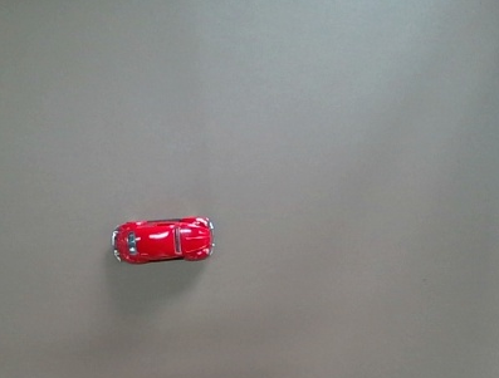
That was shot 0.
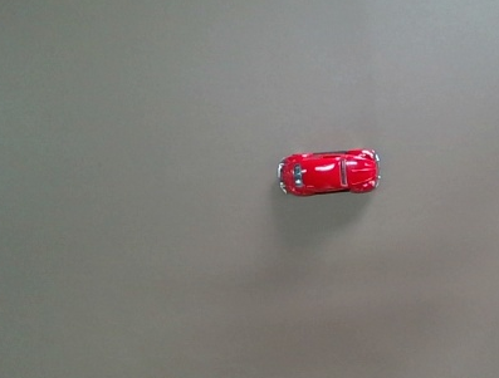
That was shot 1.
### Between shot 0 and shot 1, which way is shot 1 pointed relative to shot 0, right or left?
Left

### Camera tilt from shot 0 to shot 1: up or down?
Down

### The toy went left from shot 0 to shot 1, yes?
No

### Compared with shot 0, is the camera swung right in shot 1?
No

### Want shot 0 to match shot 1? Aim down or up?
Down

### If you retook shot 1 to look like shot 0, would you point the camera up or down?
Up

